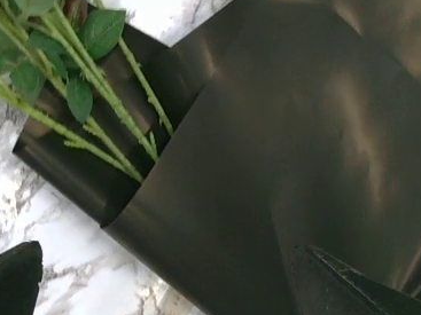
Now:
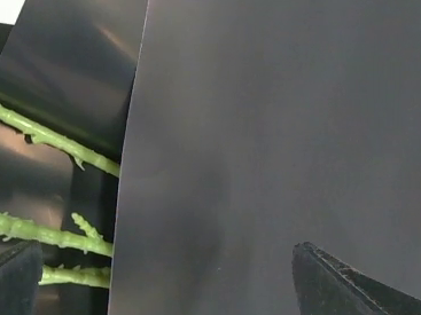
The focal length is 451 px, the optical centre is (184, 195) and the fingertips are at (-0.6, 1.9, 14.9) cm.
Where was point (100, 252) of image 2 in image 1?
[152, 157]
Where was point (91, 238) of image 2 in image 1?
[152, 147]
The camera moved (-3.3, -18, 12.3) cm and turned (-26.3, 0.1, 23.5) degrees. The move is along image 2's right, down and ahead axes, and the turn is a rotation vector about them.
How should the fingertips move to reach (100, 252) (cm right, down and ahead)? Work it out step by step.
Same point in image 1: (152, 157)
Lens distortion: small
Without the rotation = (152, 157) rotated by (26.3, -0.1, -23.5) degrees = (85, -50)
Shift in y = -50 - 252 = -302 px
Pixels from centre = -50 - 195 = -245 px
Depth = (focal length * move down - pixels from centre * move ahead) / shift = (451 * (-18) - (-245) * 12.3) / (-302) = (-8118 - (-3013.5)) / (-302) = -5104.5 / (-302) = 16.9 cm
Right of the camera = (x - centre x) * depth / focal length = (100 - 184) * 16.9 / 451 = -3.1 cm
Down from the camera = (y - centre y) * depth / focal length = (252 - 195) * 16.9 / 451 = 2.1 cm
Offset = (right, down, depth) - fingertips = (-3.1, 2.1, 16.9) - (-0.6, 1.9, 14.9) = (-2.5, 0.2, 2.0) cm
Between the fingers? maybe
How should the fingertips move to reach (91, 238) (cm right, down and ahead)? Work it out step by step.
Same point in image 1: (152, 147)
Lens distortion: small
Without the rotation = (152, 147) rotated by (26.3, -0.1, -23.5) degrees = (79, -62)
Shift in y = -62 - 238 = -300 px
Pixels from centre = -62 - 195 = -257 px
Depth = (focal length * move down - pixels from centre * move ahead) / shift = (451 * (-18) - (-257) * 12.3) / (-300) = (-8118 - (-3161.1)) / (-300) = -4956.9 / (-300) = 16.5 cm
Right of the camera = (x - centre x) * depth / focal length = (91 - 184) * 16.5 / 451 = -3.4 cm
Down from the camera = (y - centre y) * depth / focal length = (238 - 195) * 16.5 / 451 = 1.6 cm
Offset = (right, down, depth) - fingertips = (-3.4, 1.6, 16.5) - (-0.6, 1.9, 14.9) = (-2.8, -0.3, 1.6) cm
Between the fingers? maybe
